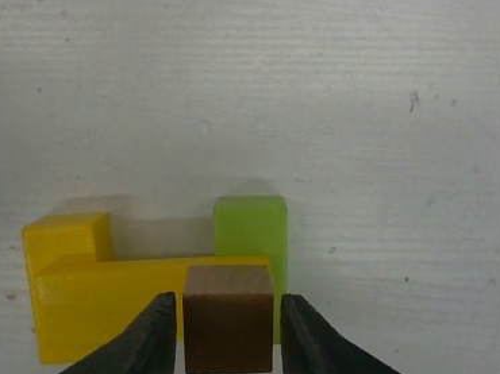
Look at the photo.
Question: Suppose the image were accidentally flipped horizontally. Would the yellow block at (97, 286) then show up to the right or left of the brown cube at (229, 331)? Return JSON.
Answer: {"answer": "right"}

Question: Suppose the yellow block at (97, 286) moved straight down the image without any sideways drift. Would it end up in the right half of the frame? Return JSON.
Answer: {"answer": "no"}

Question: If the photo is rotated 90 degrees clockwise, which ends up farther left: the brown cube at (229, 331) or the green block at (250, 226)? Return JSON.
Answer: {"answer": "the brown cube"}

